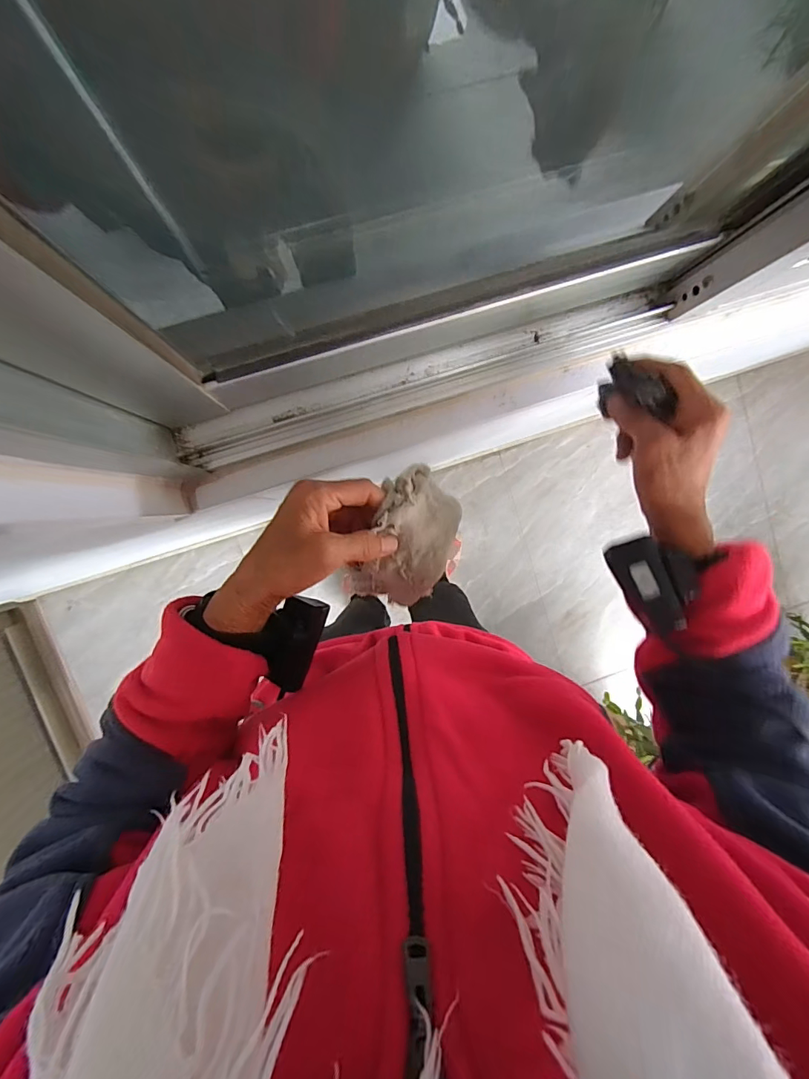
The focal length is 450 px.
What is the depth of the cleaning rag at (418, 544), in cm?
34.3
